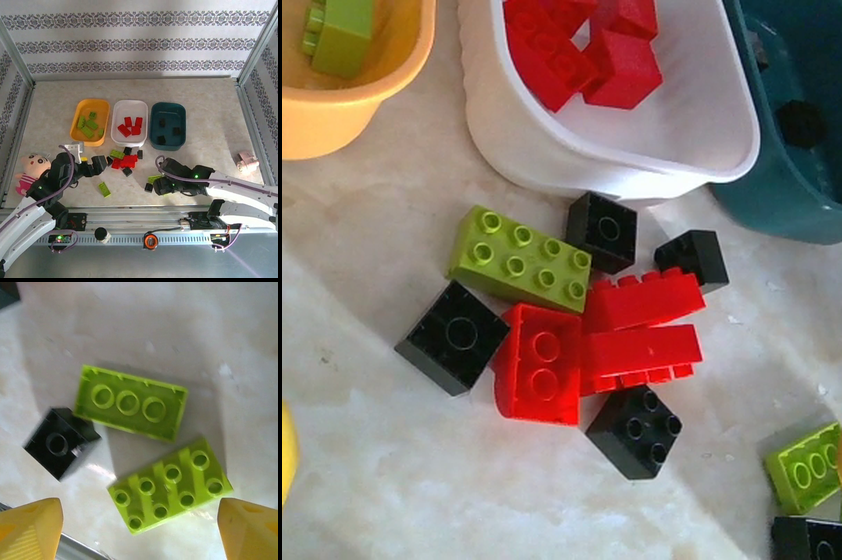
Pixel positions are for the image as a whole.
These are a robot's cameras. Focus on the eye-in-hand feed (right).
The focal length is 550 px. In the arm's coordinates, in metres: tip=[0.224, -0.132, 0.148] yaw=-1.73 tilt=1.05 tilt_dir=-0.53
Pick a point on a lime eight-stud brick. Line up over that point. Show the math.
Lime eight-stud brick: pixel (521, 258)
Spot straight below the gripper: (364, 475)
Error right in the picture ≈ 0.047 m
Error up in the picture ≈ 0.090 m
Picture right, in the arm's axes = (cos(yaw), sin(yaw)) = (cos(-1.73), sin(-1.73)) = (-0.159, -0.987)
Picture up, in the arm's axes = (-sin(yaw), cos(yaw)) = (0.987, -0.159)
Move = error right × picture right + error up × picture up = 0.047 × (-0.159, -0.987) + 0.090 × (0.987, -0.159) = (0.081, -0.061) m
Target = tip + move = (0.224, -0.132) + (0.081, -0.061) = (0.305, -0.193) m
Length of the move = √(0.081² + (-0.061)²) = 0.101 m
Lined up before moving (within 0.02 m)? 0.101 ≥ 0.02, so no
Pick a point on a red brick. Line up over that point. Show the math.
Red brick: pixel (538, 362)
Spot straight below the gripper: (364, 475)
Error right in the picture ≈ 0.059 m
Error up in the picture ≈ 0.046 m
Picture right, in the arm's axes = (cos(yaw), sin(yaw)) = (cos(-1.73), sin(-1.73)) = (-0.159, -0.987)
Picture up, in the arm's axes = (-sin(yaw), cos(yaw)) = (0.987, -0.159)
Move = error right × picture right + error up × picture up = 0.059 × (-0.159, -0.987) + 0.046 × (0.987, -0.159) = (0.036, -0.066) m
Target = tip + move = (0.224, -0.132) + (0.036, -0.066) = (0.260, -0.198) m
Length of the move = √(0.036² + (-0.066)²) = 0.075 m
Lined up before moving (within 0.02 m)? 0.075 ≥ 0.02, so no
